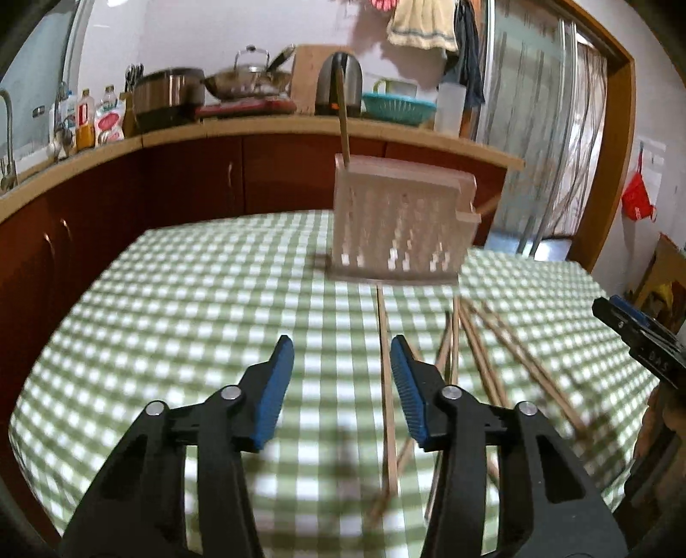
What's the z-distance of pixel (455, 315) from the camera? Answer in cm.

~29.7 cm.

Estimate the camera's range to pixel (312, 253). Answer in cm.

~38.8 cm.

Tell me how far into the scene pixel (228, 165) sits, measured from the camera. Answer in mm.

~622 mm.

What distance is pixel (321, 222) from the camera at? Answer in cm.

~51.2 cm.

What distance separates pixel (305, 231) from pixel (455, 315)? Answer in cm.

~28.6 cm.

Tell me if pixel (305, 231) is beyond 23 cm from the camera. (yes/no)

Yes.

